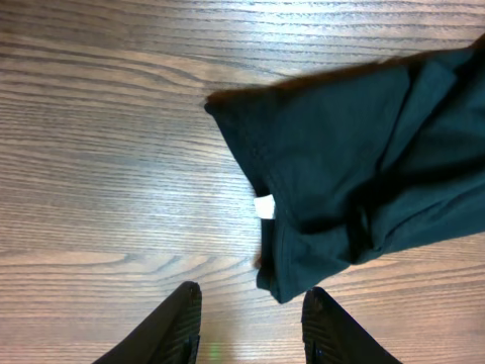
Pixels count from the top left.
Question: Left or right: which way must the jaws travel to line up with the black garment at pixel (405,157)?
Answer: right

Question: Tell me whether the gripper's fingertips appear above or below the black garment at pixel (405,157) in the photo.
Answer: below

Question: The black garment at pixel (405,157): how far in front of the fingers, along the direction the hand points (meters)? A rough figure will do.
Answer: 0.17

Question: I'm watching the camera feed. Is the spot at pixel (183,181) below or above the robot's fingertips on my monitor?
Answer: above

